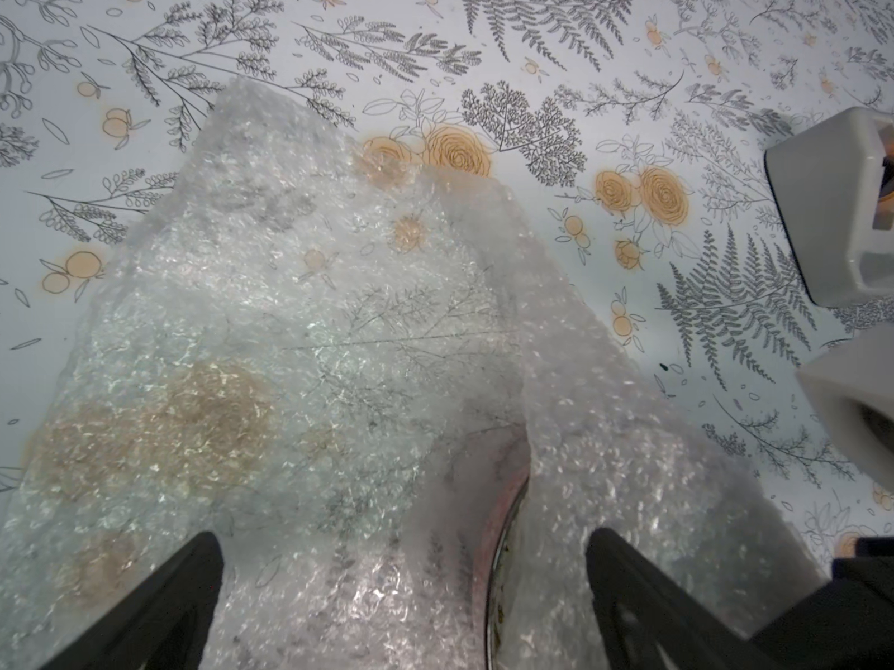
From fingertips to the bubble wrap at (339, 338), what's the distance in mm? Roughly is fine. 91 millimeters
